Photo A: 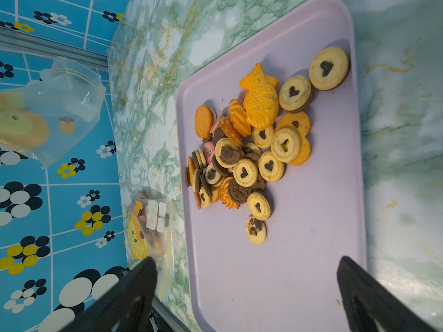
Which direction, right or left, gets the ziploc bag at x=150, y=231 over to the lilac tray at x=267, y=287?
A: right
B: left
A

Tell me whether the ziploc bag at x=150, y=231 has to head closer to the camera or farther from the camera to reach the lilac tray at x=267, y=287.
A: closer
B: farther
A

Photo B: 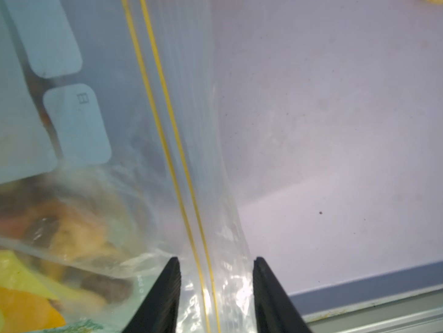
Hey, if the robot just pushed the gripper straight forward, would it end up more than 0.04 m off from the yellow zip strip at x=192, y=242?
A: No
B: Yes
A

